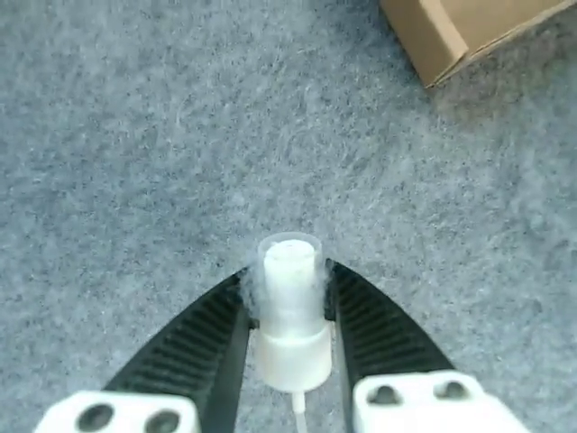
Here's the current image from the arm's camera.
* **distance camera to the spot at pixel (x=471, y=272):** 7.2 inches.
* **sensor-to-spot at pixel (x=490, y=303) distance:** 7.2 inches.
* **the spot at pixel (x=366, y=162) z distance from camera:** 7.1 inches.
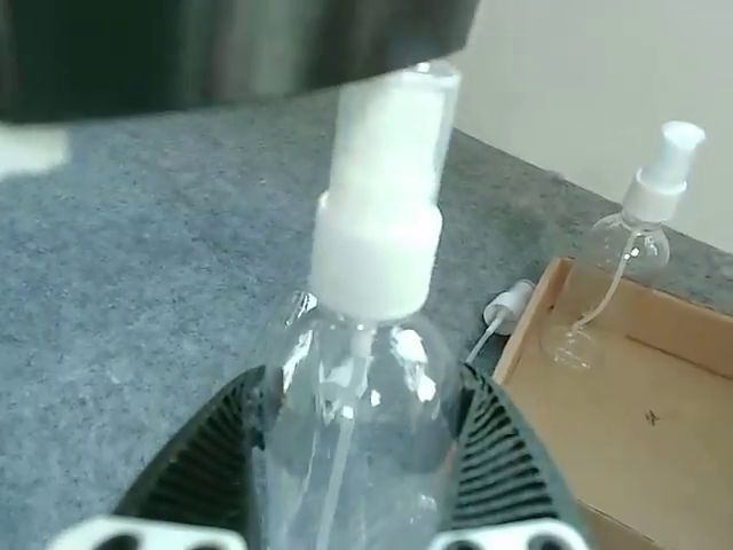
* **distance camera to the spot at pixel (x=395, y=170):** 3.4 inches.
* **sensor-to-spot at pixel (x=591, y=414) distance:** 11.2 inches.
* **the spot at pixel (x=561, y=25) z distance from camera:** 16.8 inches.
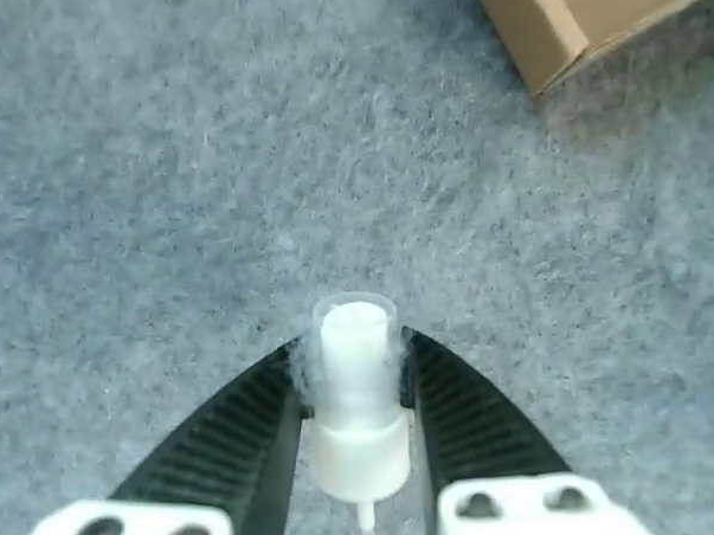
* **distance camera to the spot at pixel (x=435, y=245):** 7.2 inches.
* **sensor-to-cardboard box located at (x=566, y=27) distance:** 5.2 inches.
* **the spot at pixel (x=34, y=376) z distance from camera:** 7.9 inches.
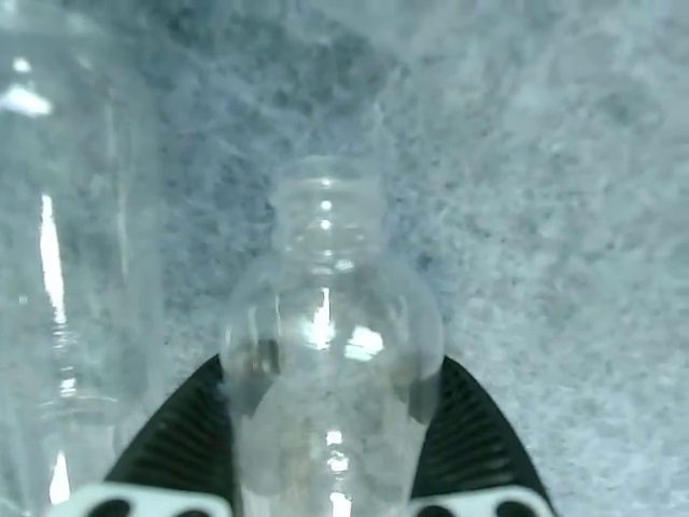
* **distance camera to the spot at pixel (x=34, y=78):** 3.9 inches.
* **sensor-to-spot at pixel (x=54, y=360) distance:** 5.2 inches.
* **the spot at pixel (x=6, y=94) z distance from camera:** 4.0 inches.
